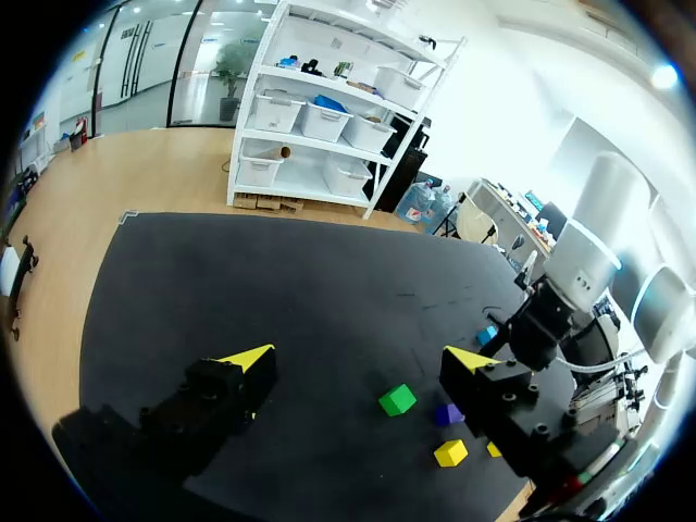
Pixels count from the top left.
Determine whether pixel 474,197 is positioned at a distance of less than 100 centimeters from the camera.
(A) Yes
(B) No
(B)

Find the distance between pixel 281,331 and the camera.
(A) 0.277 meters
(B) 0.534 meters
(A)

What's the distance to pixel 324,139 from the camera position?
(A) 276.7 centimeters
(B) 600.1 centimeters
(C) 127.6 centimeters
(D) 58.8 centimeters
(C)

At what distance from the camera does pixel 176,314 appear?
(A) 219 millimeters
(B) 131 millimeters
(A)

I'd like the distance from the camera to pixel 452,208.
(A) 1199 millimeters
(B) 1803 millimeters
(B)

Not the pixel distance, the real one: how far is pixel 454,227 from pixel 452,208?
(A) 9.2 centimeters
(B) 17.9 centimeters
(B)

